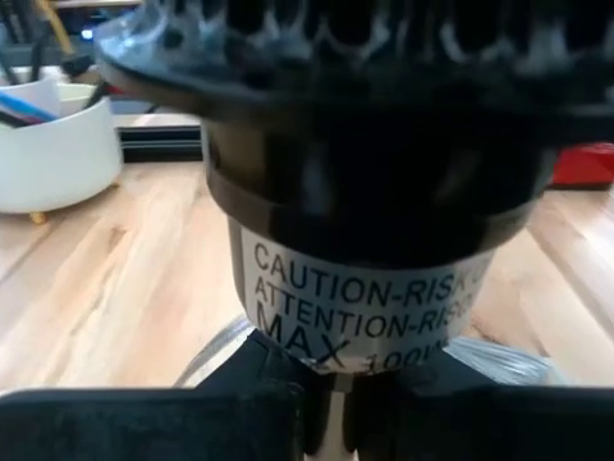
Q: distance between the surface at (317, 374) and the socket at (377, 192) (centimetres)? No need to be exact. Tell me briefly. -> Around 4 cm.
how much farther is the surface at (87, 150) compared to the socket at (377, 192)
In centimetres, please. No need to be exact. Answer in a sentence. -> The surface at (87, 150) sits 34 cm further back.
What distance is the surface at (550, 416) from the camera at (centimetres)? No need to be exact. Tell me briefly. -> About 4 cm from the camera.
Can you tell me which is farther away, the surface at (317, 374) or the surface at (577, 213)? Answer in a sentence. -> It's the surface at (577, 213).
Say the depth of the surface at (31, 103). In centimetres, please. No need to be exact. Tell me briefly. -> About 36 cm.
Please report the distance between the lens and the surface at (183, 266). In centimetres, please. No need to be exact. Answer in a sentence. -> It's 33 cm away.
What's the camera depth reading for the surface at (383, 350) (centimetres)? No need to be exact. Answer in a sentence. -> Its depth is about 6 cm.
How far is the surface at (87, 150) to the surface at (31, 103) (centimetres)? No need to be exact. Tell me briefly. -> ~6 cm
